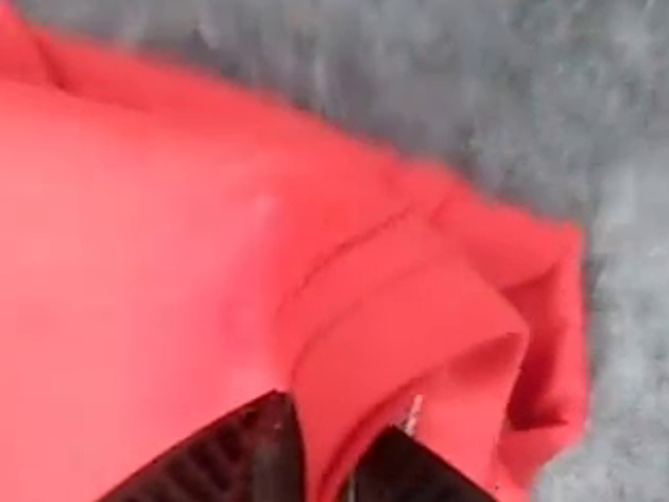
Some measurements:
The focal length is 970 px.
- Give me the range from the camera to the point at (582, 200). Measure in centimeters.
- 15.9 centimeters
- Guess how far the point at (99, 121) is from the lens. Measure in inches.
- 5.8 inches
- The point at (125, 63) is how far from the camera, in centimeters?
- 14.9 centimeters
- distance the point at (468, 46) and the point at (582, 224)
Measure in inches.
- 1.4 inches
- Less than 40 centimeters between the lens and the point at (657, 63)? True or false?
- true
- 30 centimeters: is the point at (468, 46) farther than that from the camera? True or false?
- false
